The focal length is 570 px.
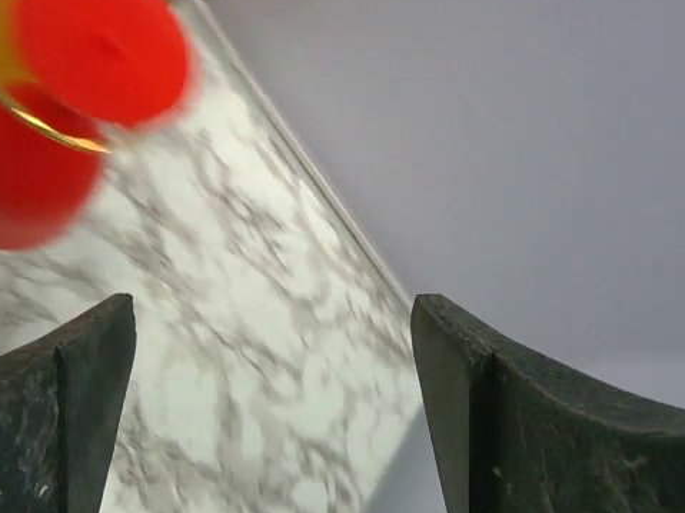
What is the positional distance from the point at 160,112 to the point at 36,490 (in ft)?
0.53

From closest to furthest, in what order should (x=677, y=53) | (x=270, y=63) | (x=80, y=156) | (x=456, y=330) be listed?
(x=456, y=330) → (x=80, y=156) → (x=677, y=53) → (x=270, y=63)

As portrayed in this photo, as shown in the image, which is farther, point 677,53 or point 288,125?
point 288,125

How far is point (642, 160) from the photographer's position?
0.55m

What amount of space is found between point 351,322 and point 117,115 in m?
0.56

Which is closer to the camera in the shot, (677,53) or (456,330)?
(456,330)

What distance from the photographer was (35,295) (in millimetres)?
484

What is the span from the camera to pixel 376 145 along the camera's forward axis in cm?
69.1

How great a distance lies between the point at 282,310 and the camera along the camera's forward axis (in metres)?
0.66

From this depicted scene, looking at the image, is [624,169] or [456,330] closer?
[456,330]

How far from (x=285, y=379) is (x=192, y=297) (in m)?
0.15

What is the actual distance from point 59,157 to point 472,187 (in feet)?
1.63

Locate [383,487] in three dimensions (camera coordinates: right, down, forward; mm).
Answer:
(50, 286, 710)

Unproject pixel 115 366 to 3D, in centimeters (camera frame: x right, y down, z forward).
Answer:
(-5.3, 2.6, 12.8)

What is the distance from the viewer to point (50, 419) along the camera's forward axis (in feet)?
0.30

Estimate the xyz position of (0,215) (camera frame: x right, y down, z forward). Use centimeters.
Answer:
(-17.6, -2.1, 27.5)

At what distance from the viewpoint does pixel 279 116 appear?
2.394 feet

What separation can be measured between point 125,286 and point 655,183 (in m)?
0.52

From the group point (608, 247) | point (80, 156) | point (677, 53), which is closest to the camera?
point (80, 156)

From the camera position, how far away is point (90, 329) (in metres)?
0.11

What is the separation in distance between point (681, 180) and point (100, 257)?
1.824ft

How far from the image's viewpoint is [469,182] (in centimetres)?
65.9

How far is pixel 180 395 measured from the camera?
55.8 centimetres
